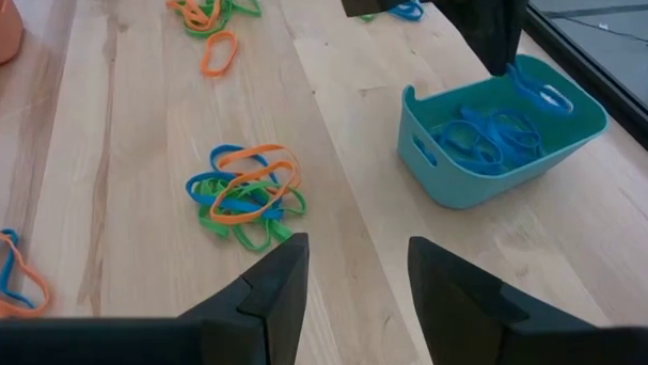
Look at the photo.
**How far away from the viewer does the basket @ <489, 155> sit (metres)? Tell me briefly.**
In this image, the depth of the basket @ <489, 155> is roughly 0.300 metres.

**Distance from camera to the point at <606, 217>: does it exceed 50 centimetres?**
Nope.

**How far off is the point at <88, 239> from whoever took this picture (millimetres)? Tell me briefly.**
Looking through the camera, the point at <88, 239> is about 247 millimetres away.

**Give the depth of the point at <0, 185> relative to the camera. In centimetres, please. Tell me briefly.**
The point at <0, 185> lies at roughly 26.8 centimetres from the camera.

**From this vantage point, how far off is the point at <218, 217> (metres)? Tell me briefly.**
The range from the camera to the point at <218, 217> is 0.237 metres.

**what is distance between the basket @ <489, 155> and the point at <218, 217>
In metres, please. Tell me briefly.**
The segment joining the basket @ <489, 155> and the point at <218, 217> has a length of 0.231 metres.

